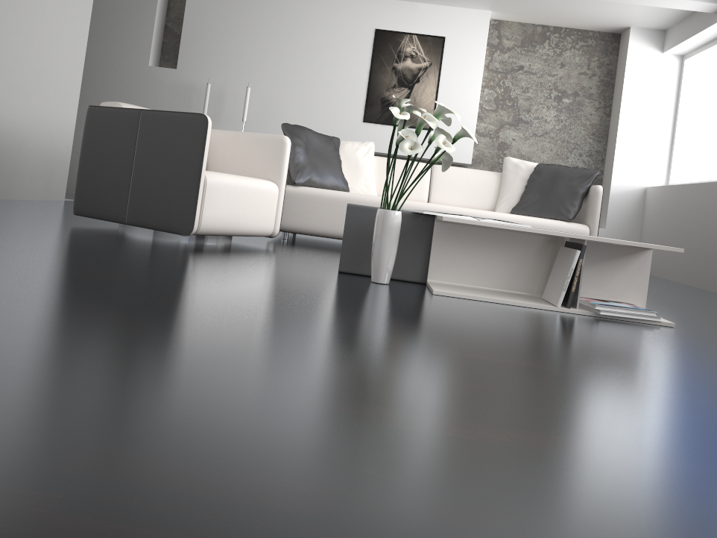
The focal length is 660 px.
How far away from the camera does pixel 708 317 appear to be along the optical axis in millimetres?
3230

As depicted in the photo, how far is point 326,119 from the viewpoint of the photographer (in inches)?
269

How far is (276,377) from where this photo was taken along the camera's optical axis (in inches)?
47.2

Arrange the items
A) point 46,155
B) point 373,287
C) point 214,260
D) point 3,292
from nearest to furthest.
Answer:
point 3,292
point 373,287
point 214,260
point 46,155

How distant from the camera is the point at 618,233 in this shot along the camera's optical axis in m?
6.78

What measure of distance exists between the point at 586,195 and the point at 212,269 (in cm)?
304

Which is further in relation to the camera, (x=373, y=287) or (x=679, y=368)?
(x=373, y=287)

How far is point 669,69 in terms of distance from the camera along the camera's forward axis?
21.6 ft

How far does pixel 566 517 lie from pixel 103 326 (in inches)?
39.0

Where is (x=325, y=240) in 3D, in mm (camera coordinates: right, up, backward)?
(-254, 218, -5024)

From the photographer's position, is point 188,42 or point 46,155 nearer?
point 46,155

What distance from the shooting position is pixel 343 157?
16.2 ft

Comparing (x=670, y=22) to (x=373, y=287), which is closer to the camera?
(x=373, y=287)

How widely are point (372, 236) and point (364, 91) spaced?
418 centimetres

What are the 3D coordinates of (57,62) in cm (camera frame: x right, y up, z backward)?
(-242, 165, -509)

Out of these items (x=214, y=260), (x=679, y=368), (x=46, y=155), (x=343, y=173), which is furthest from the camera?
(x=46, y=155)

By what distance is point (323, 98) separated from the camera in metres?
6.81

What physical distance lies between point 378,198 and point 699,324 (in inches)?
86.1

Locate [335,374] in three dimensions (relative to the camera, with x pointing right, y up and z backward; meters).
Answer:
(-0.04, -0.20, -1.27)

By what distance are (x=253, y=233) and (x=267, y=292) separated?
1.58m

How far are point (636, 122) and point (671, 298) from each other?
10.6 ft

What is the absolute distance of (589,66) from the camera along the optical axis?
6.90 meters

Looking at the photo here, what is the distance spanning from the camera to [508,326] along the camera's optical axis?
6.98 feet
